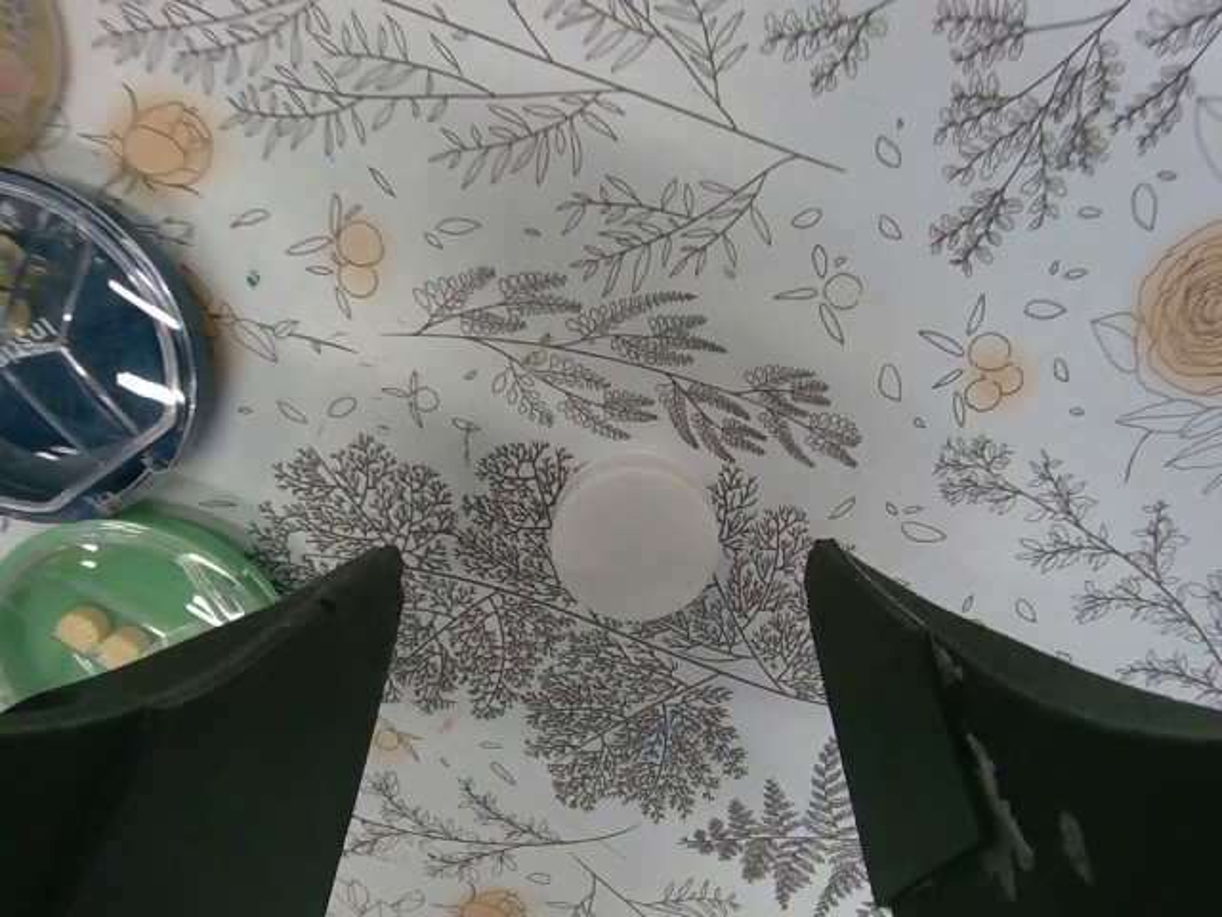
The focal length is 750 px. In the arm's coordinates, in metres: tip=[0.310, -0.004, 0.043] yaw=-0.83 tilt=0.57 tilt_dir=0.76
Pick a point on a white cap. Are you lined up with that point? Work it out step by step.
White cap: pixel (634, 524)
Going straight down, the gripper lands at: (607, 521)
Offset right in the picture ≈ 0.006 m
Offset up in the picture ≈ 0.000 m
Picture right, in the arm's axes = (cos(yaw), sin(yaw)) = (cos(-0.83), sin(-0.83)) = (0.675, -0.738)
Picture up, in the arm's axes = (-sin(yaw), cos(yaw)) = (0.738, 0.675)
Move = offset right × picture right + offset up × picture up = 0.006 × (0.675, -0.738) + 0.000 × (0.738, 0.675) = (0.004, -0.004) m
Target = tip + move = (0.310, -0.004) + (0.004, -0.004) = (0.314, -0.008) m
Distance to move = √(0.004² + (-0.004)²) = 0.006 m
Lined up (within 0.02 m)? 0.006 < 0.02, so yes
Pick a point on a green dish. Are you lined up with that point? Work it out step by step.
Green dish: pixel (163, 577)
Going straight down, the gripper lands at: (607, 521)
Offset right in the picture ≈ -0.104 m
Offset up in the picture ≈ -0.015 m
Picture right, in the arm's axes = (cos(yaw), sin(yaw)) = (cos(-0.83), sin(-0.83)) = (0.675, -0.738)
Picture up, in the arm's axes = (-sin(yaw), cos(yaw)) = (0.738, 0.675)
Move = offset right × picture right + offset up × picture up = -0.104 × (0.675, -0.738) + (-0.015) × (0.738, 0.675) = (-0.081, 0.067) m
Target = tip + move = (0.310, -0.004) + (-0.081, 0.067) = (0.229, 0.063) m
Distance to move = √((-0.081)² + 0.067²) = 0.105 m
Lined up (within 0.02 m)? 0.105 ≥ 0.02, so no
